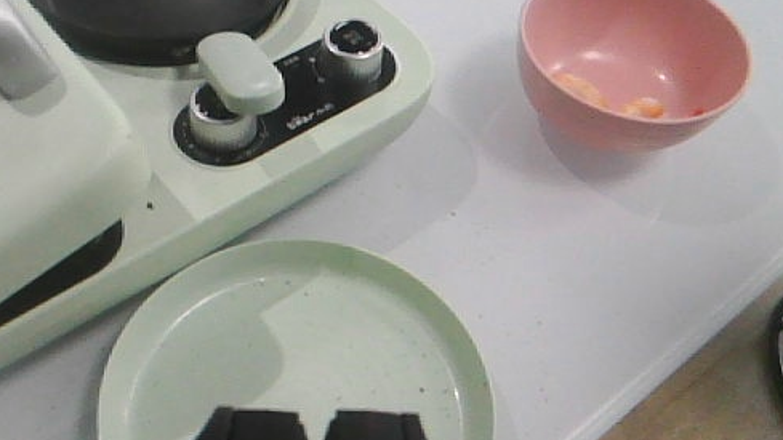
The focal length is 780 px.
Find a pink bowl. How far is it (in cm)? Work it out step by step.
Position in the image: (634, 34)
Endpoints: (519, 59), (748, 59)
Size in the image = 748 − 519 = 229 px
Real size ≈ 13.6 cm
Depth = focal length × real size / size in the image = 780 × 13.6 / 229 = 46.3 cm
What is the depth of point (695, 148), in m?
0.499
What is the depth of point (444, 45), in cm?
53.6
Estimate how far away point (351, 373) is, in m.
0.393
